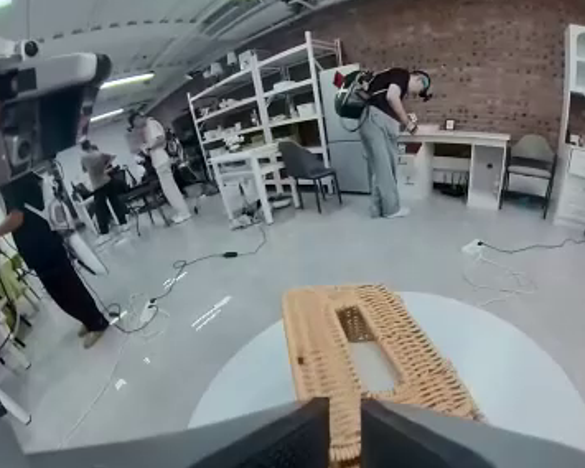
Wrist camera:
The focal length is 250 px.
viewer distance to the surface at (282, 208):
322.4 cm.
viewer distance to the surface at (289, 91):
335.3 cm.
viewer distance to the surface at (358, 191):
315.8 cm.
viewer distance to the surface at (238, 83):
407.4 cm.
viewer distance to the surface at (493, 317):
28.3 cm.
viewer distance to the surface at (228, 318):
149.3 cm.
